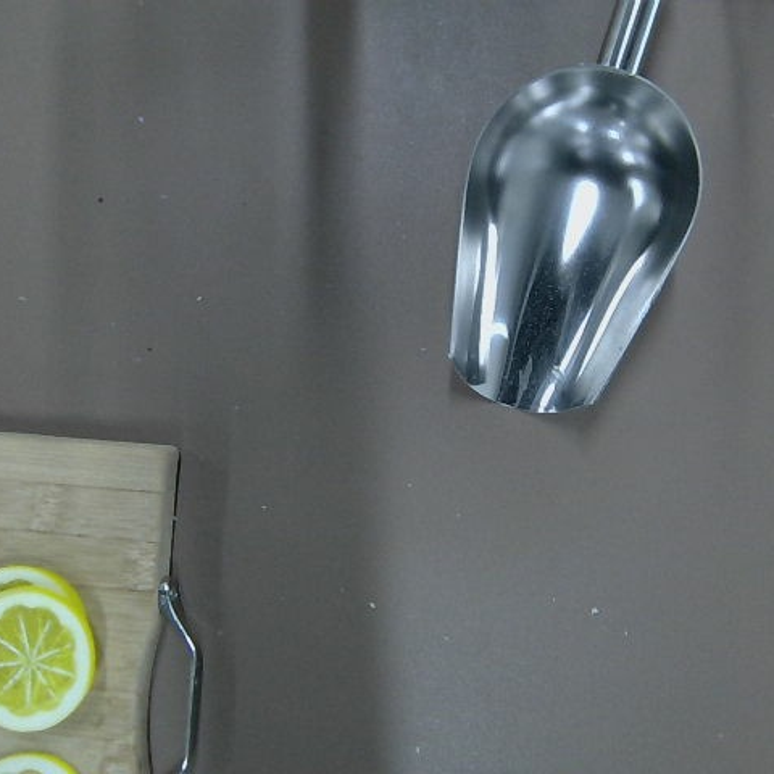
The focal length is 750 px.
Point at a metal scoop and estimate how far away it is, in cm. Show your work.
Location: (584, 173)
Edges: (467, 180), (688, 224)
Size in the image = sqrt((688 - 467)^2 + (224 - 180)^2) = 225 px
Real size: about 10.0 cm
Distance = focal length * real size / size in the image = 750 * 10.0 / 225 = 33.3 cm
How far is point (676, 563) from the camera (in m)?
0.350
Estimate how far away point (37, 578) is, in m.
0.340
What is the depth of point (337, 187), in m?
0.361
